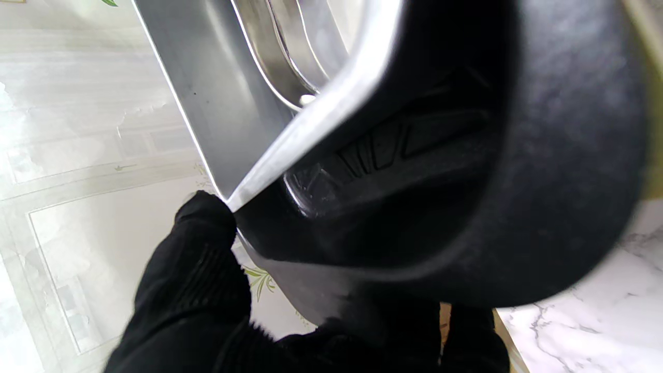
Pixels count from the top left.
### What depth would a depth sensor at the camera report for point (x=257, y=312) (centimeters)? Number only.
52.3

### What is the Euclidean distance between point (x=145, y=229) and point (x=70, y=38) (centimeters)? Number only.
40.6

### What distance is point (x=53, y=96) from the camera at (centimeters)? Number only.
47.7

### What is the depth value of point (x=70, y=38) (centimeters)? Number only.
53.1

### I need the depth offset of point (x=152, y=180) relative to point (x=89, y=285), please. I need it in centimeters. Number only.
9.5

### distance camera point (x=145, y=229)
I need it in centimeters. Number only.
47.6

